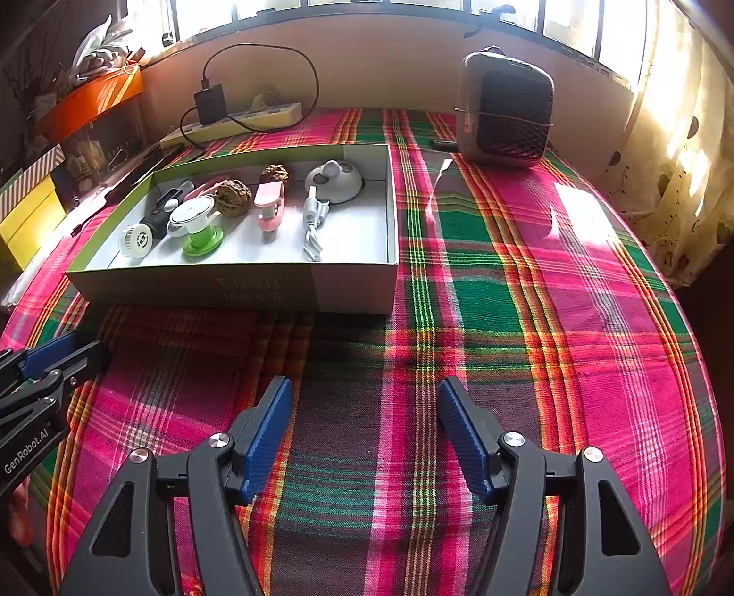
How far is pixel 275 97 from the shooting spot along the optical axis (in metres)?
0.420

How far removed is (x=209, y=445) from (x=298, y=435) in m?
0.049

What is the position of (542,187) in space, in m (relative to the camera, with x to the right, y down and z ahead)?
(0.197, -0.126, 0.267)

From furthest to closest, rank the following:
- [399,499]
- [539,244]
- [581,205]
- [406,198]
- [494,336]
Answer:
[581,205] > [406,198] > [539,244] > [494,336] > [399,499]

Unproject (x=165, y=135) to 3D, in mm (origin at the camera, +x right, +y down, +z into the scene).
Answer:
(-457, -380, 469)

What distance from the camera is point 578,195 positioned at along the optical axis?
26.8cm

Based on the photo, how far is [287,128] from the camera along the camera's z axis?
36.6cm

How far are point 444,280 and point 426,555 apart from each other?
0.143 m

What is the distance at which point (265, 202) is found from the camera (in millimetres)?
176

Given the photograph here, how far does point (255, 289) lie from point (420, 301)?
0.283 ft

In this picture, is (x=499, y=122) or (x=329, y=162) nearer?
(x=329, y=162)

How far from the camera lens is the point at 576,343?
0.451 ft

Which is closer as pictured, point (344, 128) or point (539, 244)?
point (539, 244)

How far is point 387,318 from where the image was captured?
14.9 cm

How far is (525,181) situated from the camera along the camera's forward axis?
0.272 meters

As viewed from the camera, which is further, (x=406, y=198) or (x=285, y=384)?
(x=406, y=198)

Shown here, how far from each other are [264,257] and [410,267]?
93 mm

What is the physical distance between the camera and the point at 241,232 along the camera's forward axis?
0.644 ft

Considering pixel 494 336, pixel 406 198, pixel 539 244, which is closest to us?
pixel 494 336

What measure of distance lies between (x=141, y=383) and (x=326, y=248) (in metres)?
0.140

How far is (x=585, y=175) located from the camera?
1.568 feet

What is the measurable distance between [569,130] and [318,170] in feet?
1.826

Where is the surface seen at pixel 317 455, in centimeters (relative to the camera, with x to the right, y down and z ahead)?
(-2.0, 6.4, 10.5)
